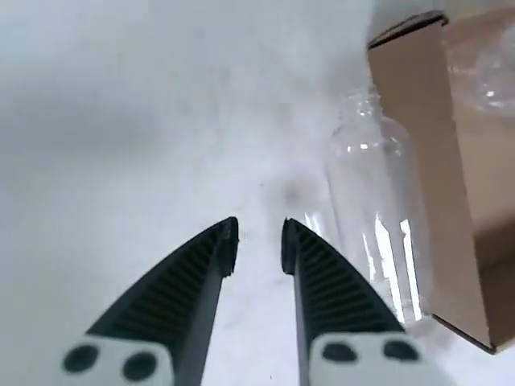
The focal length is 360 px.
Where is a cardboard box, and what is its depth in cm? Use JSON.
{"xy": [475, 197], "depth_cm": 22.7}
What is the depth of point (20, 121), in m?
0.154
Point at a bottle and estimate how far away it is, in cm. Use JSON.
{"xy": [371, 169], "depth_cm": 20.5}
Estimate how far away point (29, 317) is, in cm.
16.3
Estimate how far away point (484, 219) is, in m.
0.230
